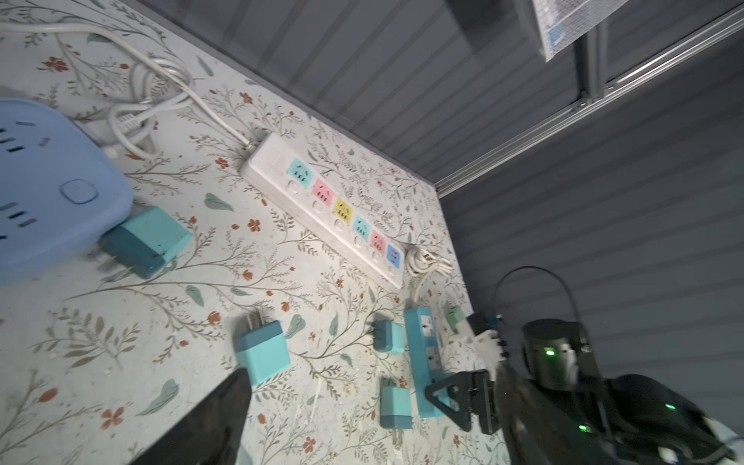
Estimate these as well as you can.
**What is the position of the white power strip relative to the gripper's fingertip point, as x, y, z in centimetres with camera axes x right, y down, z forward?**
(-12.6, -12.8, 24.6)

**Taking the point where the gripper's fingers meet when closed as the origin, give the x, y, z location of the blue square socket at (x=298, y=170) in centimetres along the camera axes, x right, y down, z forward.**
(-10.5, -13.3, 27.8)

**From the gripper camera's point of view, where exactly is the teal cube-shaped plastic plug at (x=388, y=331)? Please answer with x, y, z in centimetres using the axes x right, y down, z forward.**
(2.5, 14.1, 39.5)

